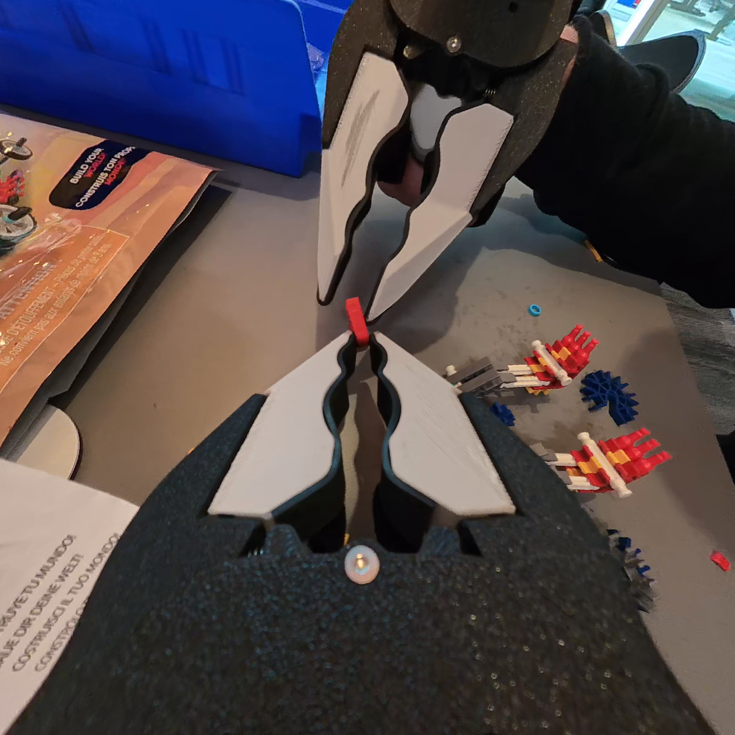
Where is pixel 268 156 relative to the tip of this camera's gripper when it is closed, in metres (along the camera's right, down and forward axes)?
(-0.078, -0.151, 0.092)

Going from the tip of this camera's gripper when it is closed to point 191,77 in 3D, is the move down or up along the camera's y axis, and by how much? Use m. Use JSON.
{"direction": "up", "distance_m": 0.174}

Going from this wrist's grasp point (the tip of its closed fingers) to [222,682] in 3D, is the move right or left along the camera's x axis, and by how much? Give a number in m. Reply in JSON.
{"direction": "left", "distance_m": 0.019}

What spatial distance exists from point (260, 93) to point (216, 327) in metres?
0.160

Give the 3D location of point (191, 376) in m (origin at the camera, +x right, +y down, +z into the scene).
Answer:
(-0.097, 0.005, 0.170)

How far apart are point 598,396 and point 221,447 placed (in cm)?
23.2

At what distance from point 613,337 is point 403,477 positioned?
0.849 feet

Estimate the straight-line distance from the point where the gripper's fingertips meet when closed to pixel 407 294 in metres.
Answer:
0.087

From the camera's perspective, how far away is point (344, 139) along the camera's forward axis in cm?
13.2

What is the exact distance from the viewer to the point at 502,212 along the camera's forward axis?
0.955 feet

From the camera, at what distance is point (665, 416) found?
0.217m

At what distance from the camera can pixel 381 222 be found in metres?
0.254

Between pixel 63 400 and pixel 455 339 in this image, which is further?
pixel 455 339

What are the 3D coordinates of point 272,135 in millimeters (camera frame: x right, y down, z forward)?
(-70, -172, 228)

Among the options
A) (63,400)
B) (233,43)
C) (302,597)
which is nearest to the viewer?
(302,597)

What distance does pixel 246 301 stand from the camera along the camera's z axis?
19.7 centimetres

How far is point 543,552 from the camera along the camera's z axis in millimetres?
57

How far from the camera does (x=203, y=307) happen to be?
0.190 metres

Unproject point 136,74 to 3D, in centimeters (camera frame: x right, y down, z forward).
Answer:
(-15.3, -19.4, 20.5)

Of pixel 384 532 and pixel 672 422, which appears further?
pixel 672 422

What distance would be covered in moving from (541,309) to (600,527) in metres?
0.153

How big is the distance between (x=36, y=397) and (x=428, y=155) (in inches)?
8.86

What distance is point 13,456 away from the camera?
136mm

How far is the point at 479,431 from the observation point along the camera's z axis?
0.082 m

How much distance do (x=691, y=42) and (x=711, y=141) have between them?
0.619ft

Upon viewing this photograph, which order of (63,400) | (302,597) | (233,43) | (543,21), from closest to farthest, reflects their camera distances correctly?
(302,597) → (543,21) → (63,400) → (233,43)

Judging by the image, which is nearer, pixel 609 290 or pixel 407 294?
pixel 407 294
